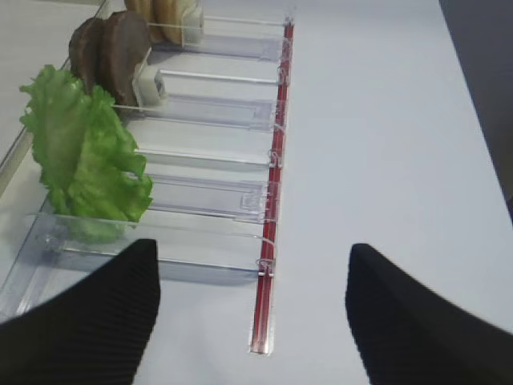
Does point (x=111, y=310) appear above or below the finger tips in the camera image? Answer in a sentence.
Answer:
In the camera image, point (x=111, y=310) is below the finger tips.
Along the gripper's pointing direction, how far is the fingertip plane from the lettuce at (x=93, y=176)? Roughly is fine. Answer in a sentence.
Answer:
To be level with the lettuce, the gripper must still advance 6 inches.
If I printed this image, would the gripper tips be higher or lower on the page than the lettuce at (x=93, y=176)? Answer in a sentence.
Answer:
The gripper tips are lower in the image.
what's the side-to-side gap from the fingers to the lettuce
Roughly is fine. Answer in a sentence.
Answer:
The off-center distance of the lettuce from the gripper centerline is 5 inches to the left.
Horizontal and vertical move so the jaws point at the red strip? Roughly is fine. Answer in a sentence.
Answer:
Pointing the fingers straight at the red strip calls for a shift of 0 inches to the right and 5 inches down.
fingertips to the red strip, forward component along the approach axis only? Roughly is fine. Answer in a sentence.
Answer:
Ignoring sideways offset, the red strip is ahead of the fingertips along the gripper's axis by 5 inches.
